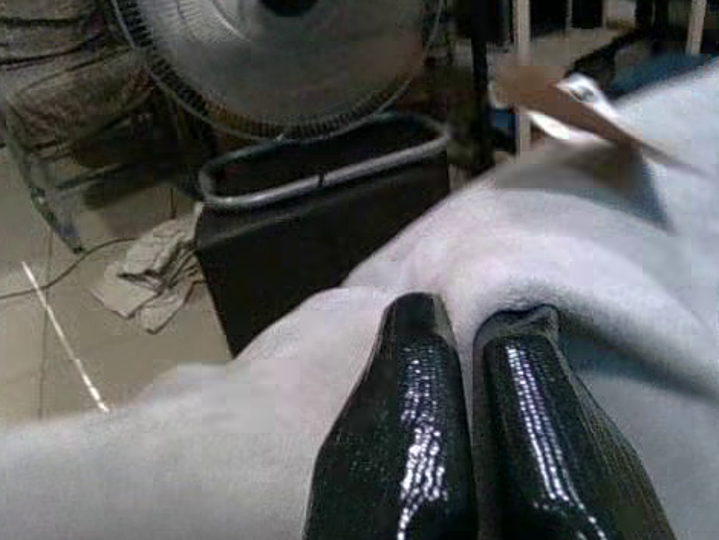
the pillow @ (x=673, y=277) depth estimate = 12 cm
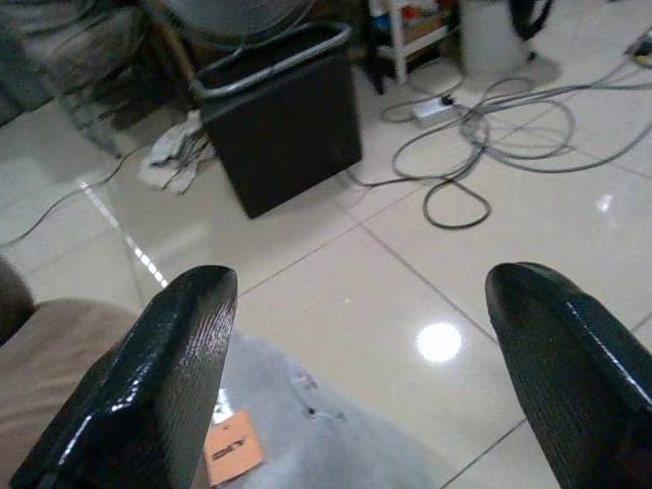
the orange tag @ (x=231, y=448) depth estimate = 33 cm
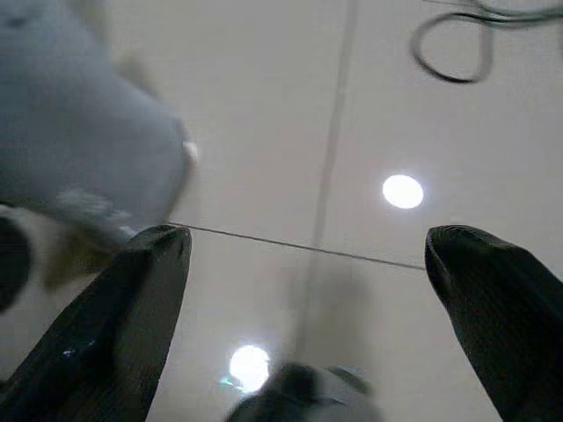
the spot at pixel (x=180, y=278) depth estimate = 10 cm
